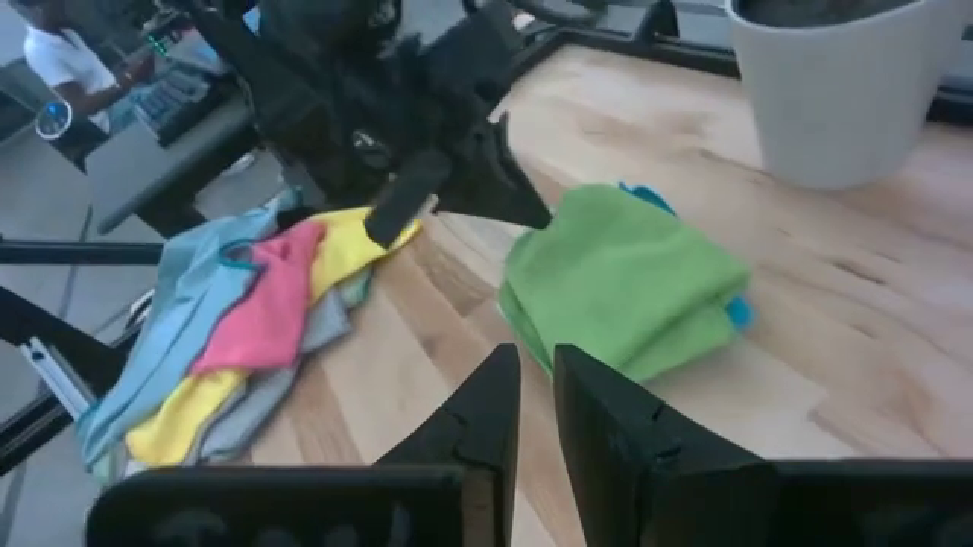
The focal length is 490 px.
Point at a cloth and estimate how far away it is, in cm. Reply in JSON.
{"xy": [619, 287], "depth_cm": 34.0}
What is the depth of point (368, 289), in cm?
51.5
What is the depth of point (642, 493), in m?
0.06
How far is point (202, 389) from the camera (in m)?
0.47
